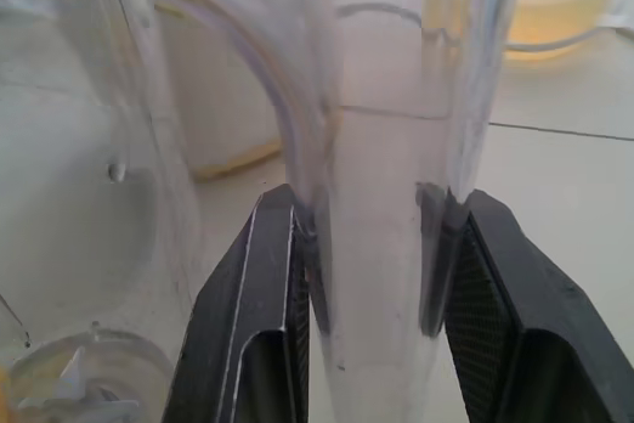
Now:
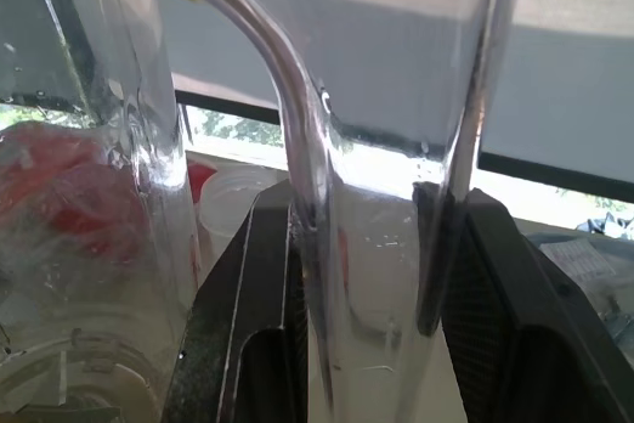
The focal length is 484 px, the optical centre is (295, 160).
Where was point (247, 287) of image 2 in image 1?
on the gripper
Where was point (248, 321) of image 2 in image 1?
on the gripper
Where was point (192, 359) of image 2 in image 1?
on the gripper
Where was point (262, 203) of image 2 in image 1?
on the gripper
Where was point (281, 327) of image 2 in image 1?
on the gripper
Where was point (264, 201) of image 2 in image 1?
on the gripper
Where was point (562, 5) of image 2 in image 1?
out of view
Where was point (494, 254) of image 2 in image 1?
on the gripper
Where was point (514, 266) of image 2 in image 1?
on the gripper
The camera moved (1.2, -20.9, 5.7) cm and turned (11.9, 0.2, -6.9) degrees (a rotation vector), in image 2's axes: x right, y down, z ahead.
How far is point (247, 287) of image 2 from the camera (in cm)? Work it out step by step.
Match in image 1: it moves with the camera, so can't triangulate
Depth by eye ≈ 6.5 cm
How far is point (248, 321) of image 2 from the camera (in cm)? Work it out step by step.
Match in image 1: it moves with the camera, so can't triangulate
Depth by eye ≈ 6.1 cm
